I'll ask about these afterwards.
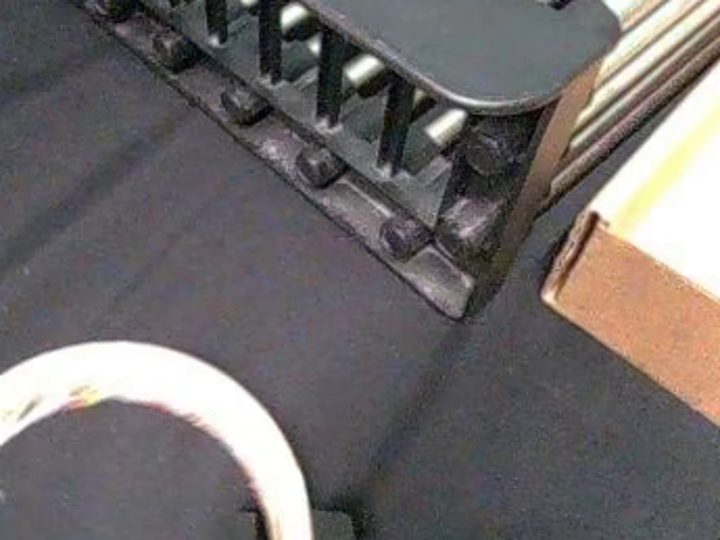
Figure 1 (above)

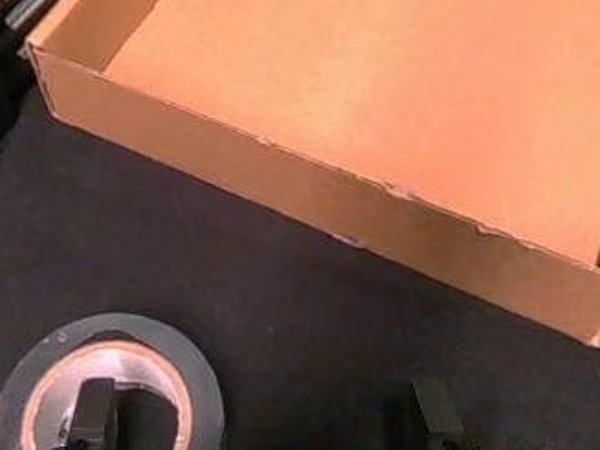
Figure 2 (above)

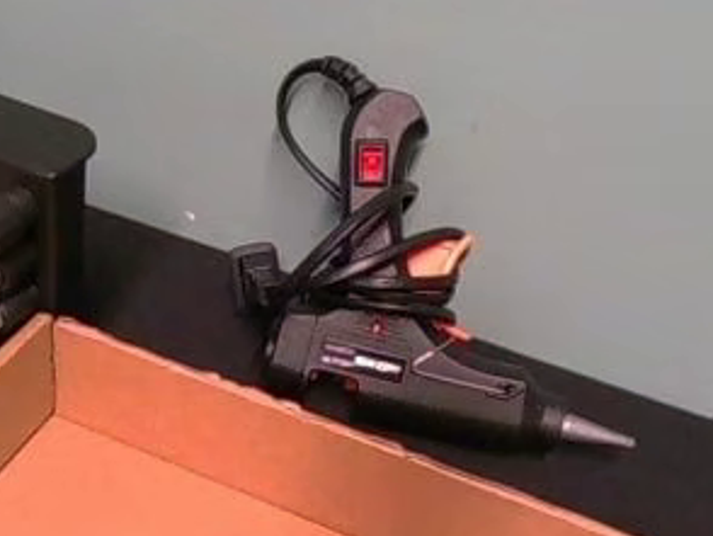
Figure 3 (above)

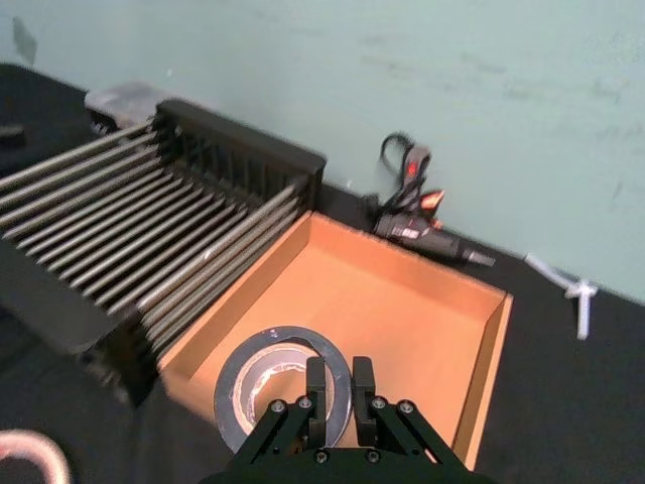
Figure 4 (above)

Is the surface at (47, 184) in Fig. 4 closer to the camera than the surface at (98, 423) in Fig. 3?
No
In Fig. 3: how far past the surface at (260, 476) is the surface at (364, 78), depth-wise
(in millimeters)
46mm
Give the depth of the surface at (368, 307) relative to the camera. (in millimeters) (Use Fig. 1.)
218mm
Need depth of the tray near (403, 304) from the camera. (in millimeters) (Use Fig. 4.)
368mm
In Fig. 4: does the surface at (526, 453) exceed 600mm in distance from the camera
No
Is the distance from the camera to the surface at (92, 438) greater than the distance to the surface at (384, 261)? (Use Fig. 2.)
No
